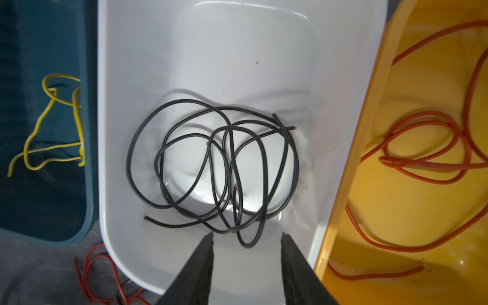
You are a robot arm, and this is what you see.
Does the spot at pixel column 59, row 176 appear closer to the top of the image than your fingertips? yes
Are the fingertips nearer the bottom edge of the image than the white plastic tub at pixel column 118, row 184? yes
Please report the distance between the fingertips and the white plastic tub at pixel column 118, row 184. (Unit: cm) 11.5 centimeters
